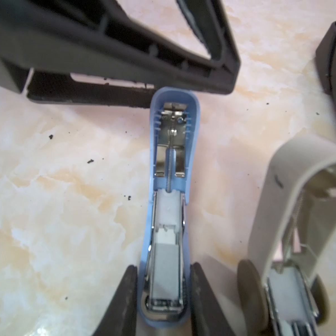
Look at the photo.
Input: To point my fingers straight at the blue stapler seen at (169, 203), up or down in my image?
Output: up
Input: teleop check: sideways distance from claw to the staples seen at (166, 267) (cm)?
Output: 0.3 cm right
Input: depth from camera for the blue stapler seen at (169, 203)
(Unit: cm)
Output: 10.4 cm
Input: In the gripper's own coordinates, how far up or down is the staples seen at (166, 267) from its approach axis (cm)?
Output: 0.7 cm up
Input: How far must the arm move sideways so the gripper is aligned with the blue stapler seen at (169, 203) (cm)?
Output: 0.6 cm right
